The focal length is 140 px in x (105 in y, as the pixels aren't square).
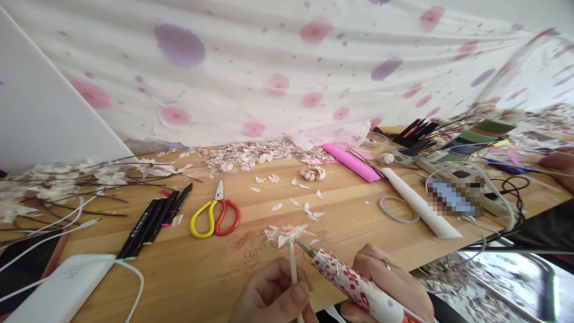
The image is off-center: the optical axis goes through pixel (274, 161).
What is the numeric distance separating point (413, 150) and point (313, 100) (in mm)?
466

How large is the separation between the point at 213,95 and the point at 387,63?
22.64 inches

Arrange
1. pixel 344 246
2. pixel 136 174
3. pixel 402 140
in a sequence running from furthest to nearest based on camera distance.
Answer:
pixel 402 140
pixel 136 174
pixel 344 246

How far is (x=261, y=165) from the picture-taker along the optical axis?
488mm

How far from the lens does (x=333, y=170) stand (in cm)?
49.3

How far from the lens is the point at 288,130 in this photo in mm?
615

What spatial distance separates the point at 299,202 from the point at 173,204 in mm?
315

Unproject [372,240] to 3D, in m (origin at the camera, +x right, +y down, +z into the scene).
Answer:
(0.217, 0.231, 0.313)

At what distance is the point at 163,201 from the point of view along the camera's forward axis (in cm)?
34.7

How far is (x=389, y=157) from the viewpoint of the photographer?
0.518 metres

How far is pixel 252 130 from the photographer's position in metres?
0.554

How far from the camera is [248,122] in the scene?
520 millimetres

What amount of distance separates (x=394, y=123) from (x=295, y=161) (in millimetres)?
693

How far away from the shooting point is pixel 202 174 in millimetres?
437

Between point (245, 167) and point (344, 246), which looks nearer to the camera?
point (344, 246)

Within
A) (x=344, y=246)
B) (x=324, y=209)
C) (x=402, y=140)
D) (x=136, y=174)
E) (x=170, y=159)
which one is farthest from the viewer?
(x=402, y=140)

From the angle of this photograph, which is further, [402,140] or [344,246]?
[402,140]

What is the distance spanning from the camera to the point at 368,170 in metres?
0.472

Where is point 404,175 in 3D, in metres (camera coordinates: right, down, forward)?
(0.466, 0.065, 0.504)

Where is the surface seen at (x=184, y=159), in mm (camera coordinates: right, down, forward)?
(-308, -12, 487)

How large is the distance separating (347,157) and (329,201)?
253mm

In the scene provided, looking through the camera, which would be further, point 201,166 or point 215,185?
point 201,166

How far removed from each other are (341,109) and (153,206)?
75.1 centimetres
